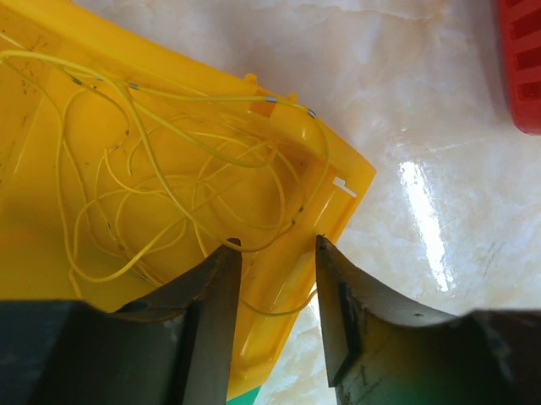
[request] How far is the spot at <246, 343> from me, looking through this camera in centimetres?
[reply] approx. 14.4 centimetres
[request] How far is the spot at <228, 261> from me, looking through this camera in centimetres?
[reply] approx. 11.1 centimetres
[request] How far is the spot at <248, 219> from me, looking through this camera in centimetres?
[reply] approx. 18.1 centimetres
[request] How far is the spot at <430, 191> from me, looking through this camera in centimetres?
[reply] approx. 18.4 centimetres
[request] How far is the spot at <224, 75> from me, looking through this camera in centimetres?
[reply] approx. 10.5 centimetres
